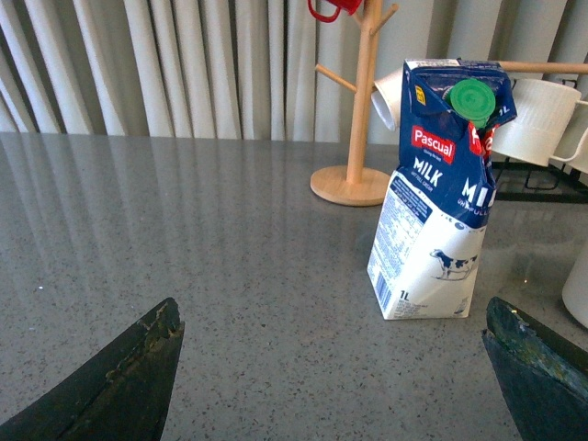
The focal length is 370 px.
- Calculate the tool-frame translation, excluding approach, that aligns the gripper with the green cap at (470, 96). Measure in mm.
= 105 to the right, then 24 up
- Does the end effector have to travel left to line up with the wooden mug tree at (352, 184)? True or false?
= false
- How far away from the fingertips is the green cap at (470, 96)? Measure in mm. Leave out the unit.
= 198
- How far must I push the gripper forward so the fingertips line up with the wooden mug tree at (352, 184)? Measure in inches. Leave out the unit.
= 16.2
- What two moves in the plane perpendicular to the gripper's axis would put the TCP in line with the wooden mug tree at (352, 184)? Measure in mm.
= 75 to the right, then 143 down
